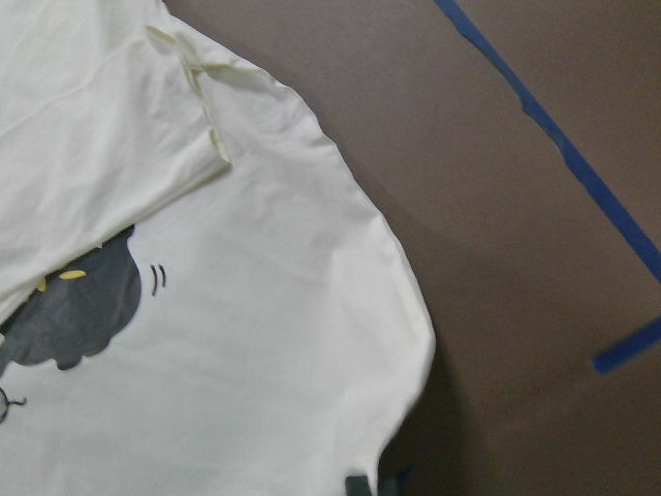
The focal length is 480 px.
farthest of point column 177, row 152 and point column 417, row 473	point column 177, row 152
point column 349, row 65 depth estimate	31.9 cm
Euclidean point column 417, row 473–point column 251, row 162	22.1 cm
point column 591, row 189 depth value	27.2 cm
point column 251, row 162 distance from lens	32.5 cm
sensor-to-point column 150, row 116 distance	35.1 cm
